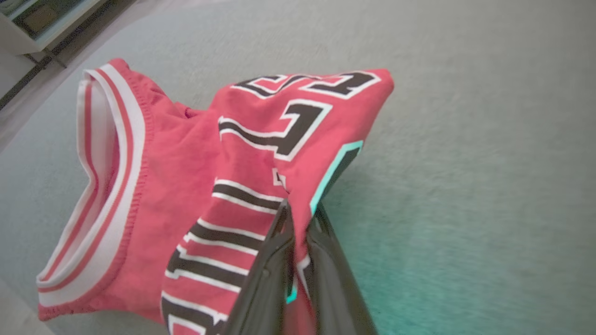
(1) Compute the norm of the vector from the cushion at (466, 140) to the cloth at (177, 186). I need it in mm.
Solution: Roughly 165 millimetres in a straight line.
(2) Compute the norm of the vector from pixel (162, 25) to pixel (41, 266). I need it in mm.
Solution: Roughly 375 millimetres in a straight line.
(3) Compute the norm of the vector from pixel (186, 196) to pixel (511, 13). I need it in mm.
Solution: Roughly 285 millimetres in a straight line.
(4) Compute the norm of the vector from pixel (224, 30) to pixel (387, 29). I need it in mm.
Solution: Roughly 202 millimetres in a straight line.
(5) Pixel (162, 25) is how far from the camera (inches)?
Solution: Pixel (162, 25) sits about 14 inches away.
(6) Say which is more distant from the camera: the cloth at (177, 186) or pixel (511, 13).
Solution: Pixel (511, 13) is further.
